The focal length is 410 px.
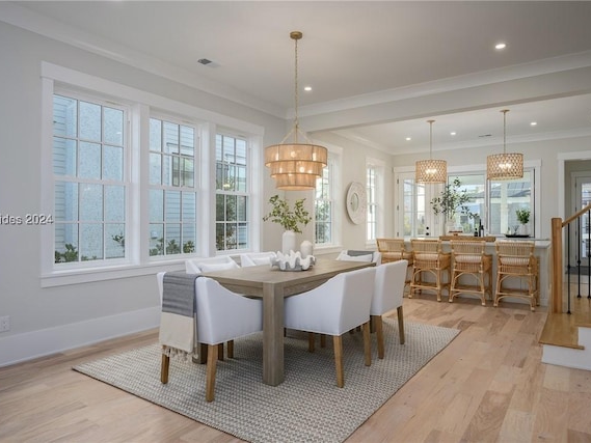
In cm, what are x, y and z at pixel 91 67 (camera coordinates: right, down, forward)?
(-188, -142, 381)

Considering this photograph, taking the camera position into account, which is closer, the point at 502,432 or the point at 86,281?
the point at 502,432

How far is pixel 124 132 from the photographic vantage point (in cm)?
418

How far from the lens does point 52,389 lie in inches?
109

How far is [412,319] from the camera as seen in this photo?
15.5ft

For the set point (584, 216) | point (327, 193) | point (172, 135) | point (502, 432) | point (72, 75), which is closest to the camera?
point (502, 432)

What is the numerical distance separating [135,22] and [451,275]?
506 centimetres

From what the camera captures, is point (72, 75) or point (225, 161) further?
point (225, 161)

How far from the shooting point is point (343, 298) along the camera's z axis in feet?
9.06

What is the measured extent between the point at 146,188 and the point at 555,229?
402 centimetres

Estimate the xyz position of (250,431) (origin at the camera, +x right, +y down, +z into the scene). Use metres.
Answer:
(-0.24, 1.13, 2.19)

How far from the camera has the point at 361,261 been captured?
433cm

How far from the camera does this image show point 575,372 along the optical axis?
3015 millimetres

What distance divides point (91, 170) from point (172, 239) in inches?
45.4

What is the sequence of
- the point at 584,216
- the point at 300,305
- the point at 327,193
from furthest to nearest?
the point at 584,216
the point at 327,193
the point at 300,305

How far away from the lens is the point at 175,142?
470cm

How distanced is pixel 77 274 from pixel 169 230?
1.15 m

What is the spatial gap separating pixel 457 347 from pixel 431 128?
14.9ft

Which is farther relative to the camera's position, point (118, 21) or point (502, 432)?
point (118, 21)

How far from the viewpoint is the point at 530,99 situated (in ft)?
14.3

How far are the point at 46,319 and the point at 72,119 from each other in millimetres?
1791

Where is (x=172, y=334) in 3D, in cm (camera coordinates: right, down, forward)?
(-80, 74, 268)

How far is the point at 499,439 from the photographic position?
2.10 metres
